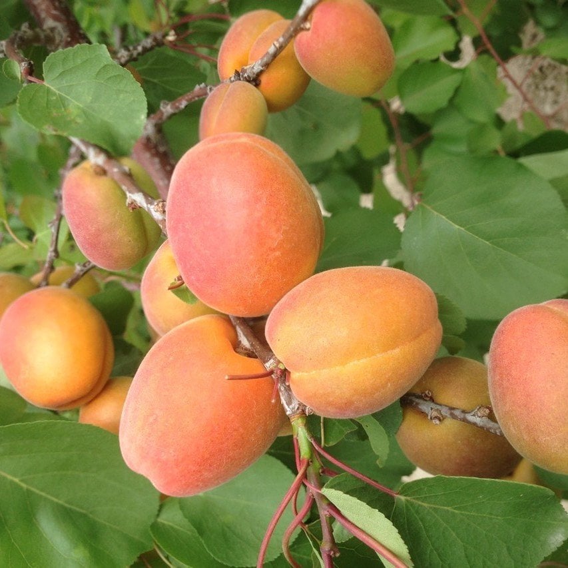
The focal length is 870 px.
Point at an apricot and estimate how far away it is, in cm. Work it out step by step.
Position in the image: (242, 223)
Edge pixels: (225, 134), (260, 315)
Size in pixels = sqrt((260 - 225)**2 + (315 - 134)**2) = 184 px
True size ~ 5.1 cm
Distance = focal length * true size / size in pixels = 870 * 5.1 / 184 = 24.1 cm
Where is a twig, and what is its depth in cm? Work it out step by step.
Position in the image: (451, 412)
Edge pixels: (400, 399), (500, 427)
Size in pixels = sqrt((500 - 400)**2 + (427 - 399)**2) = 104 px
True size ~ 3.2 cm
Distance = focal length * true size / size in pixels = 870 * 3.2 / 104 = 26.8 cm
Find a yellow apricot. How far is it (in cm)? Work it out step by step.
Position in the image: (197, 409)
Edge pixels: (169, 493), (226, 319)
Size in pixels = sqrt((226 - 169)**2 + (493 - 319)**2) = 183 px
True size ~ 5.1 cm
Distance = focal length * true size / size in pixels = 870 * 5.1 / 183 = 24.2 cm
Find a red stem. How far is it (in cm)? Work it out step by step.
Position in the image: (280, 511)
Edge pixels: (256, 566), (307, 459)
Size in pixels = sqrt((307 - 256)**2 + (566 - 459)**2) = 119 px
True size ~ 3.2 cm
Distance = focal length * true size / size in pixels = 870 * 3.2 / 119 = 23.4 cm
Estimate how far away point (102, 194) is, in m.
0.300
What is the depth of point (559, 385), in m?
0.232
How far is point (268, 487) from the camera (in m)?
0.316
